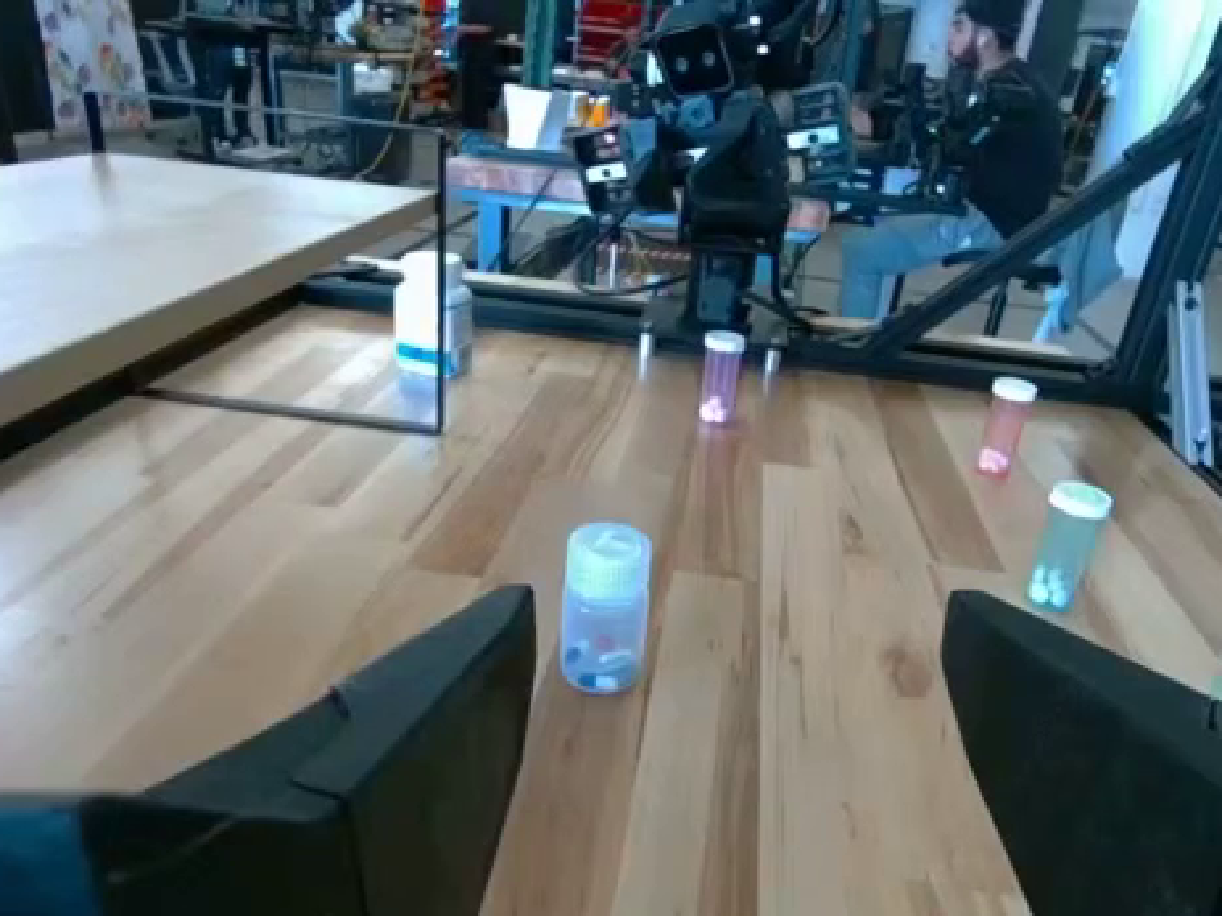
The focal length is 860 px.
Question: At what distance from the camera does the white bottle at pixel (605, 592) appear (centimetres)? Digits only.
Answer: 31.6

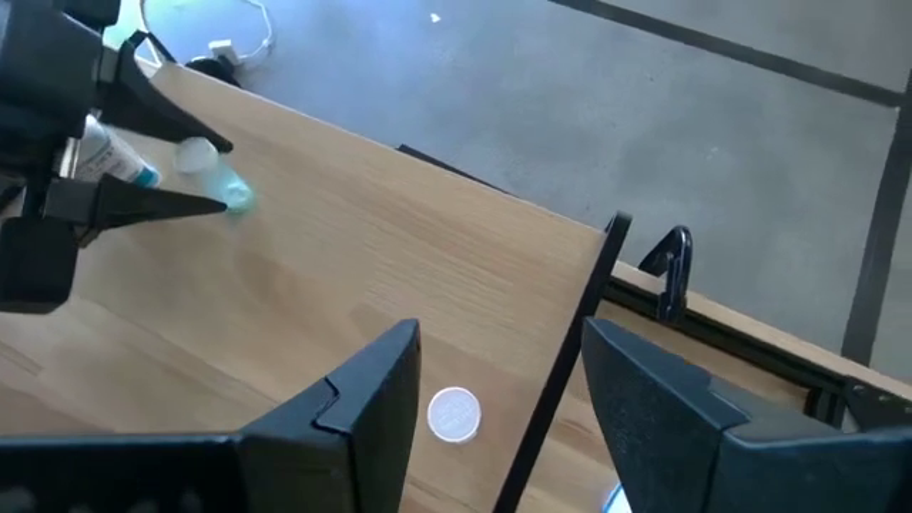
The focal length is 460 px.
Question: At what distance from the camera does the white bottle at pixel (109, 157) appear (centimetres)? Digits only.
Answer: 30.6

